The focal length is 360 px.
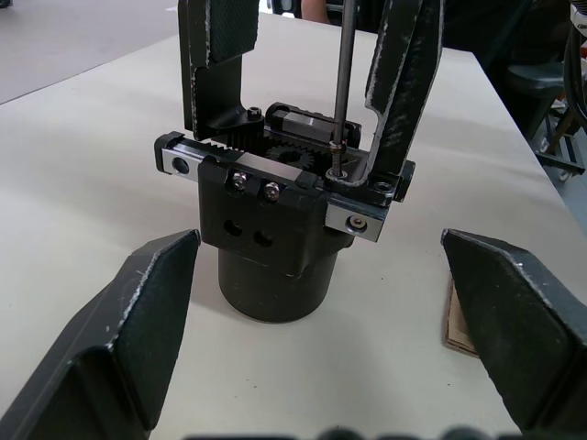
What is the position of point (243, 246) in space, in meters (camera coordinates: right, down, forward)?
(-0.016, 0.009, 0.111)

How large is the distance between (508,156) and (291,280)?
248 mm

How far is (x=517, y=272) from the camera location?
7.0 cm

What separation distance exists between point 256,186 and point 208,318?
6.9 centimetres

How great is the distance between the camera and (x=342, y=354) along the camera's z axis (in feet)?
0.446

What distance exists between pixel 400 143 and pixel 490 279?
0.129 feet

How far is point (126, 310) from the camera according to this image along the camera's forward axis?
2.39 inches

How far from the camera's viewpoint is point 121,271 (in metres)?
0.070

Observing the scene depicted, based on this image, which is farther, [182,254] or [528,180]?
[528,180]

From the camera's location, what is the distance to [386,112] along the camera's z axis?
8.8 cm

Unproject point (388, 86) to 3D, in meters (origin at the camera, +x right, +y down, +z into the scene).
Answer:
(0.022, -0.031, 0.083)

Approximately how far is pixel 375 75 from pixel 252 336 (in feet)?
0.332

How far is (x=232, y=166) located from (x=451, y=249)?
0.063 metres

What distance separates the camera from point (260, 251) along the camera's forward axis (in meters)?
0.110

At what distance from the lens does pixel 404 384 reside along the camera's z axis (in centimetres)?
12.9

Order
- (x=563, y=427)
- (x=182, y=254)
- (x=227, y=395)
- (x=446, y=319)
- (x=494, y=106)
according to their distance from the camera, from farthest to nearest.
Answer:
(x=494, y=106), (x=446, y=319), (x=227, y=395), (x=182, y=254), (x=563, y=427)

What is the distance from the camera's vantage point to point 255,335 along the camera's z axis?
0.138 metres

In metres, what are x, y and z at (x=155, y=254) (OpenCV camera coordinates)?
(-0.029, 0.008, 0.075)

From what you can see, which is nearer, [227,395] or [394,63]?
[394,63]

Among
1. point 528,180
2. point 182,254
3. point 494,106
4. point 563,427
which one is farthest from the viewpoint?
point 494,106

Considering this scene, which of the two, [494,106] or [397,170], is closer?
[397,170]

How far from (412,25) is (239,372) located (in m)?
0.116

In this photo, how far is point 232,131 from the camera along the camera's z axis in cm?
12.4
